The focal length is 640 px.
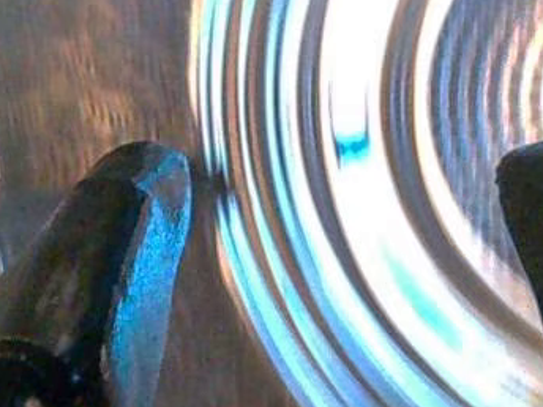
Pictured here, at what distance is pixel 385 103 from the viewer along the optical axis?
43.0 centimetres

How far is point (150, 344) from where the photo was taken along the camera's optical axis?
7.1 cm

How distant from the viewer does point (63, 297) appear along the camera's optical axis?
0.060 m

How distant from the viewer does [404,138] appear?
0.430 m

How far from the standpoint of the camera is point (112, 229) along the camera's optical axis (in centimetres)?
6.7

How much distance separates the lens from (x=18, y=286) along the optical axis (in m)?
0.062

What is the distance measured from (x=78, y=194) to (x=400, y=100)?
376 mm

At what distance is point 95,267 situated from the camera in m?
0.063

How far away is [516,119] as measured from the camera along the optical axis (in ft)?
1.323

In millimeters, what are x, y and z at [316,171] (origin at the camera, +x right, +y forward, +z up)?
(30, 437, 22)

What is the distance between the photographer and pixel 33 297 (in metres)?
0.060

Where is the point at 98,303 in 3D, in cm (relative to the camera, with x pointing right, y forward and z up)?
(-1.6, 6.0, -0.9)

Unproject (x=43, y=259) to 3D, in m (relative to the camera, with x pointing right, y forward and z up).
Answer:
(-0.023, 0.064, -0.006)
